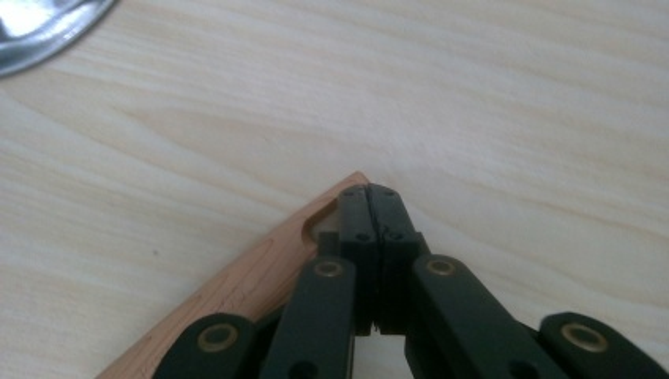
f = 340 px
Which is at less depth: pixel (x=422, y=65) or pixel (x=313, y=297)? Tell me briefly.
Should be pixel (x=313, y=297).
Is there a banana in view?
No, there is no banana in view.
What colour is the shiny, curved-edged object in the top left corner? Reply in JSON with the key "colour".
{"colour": "silver"}
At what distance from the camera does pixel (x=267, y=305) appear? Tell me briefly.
10.0 cm, roughly.
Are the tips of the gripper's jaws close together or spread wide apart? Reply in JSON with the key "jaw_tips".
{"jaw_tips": "close together"}
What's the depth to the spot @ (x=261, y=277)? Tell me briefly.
It's about 10.2 cm away.
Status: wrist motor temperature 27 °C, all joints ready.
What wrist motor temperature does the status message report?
The reported wrist motor temperature is 27 °C.
